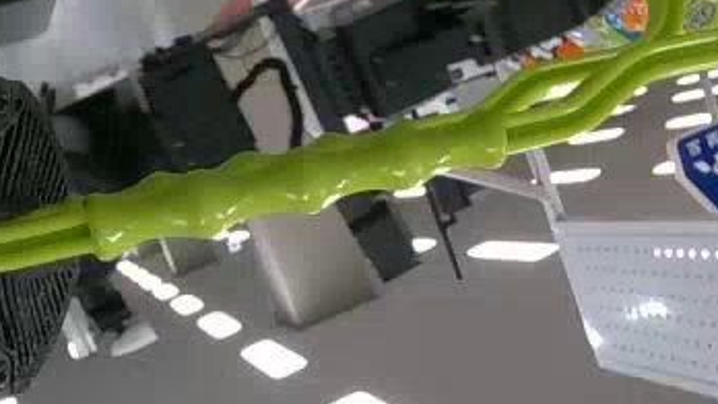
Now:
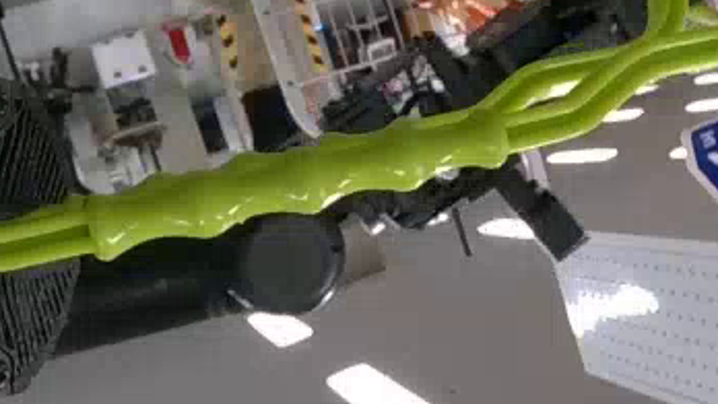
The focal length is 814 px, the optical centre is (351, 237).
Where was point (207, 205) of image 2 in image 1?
moved
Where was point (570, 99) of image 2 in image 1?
moved
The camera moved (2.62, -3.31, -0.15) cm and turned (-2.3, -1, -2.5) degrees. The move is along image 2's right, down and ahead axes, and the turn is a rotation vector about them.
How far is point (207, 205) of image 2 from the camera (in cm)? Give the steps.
Match in image 1: it moved, so can't triangulate
Depth by eye ≈ 14.9 cm
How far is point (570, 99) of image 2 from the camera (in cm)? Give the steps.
Match in image 1: it moved, so can't triangulate
Depth by eye ≈ 16.2 cm
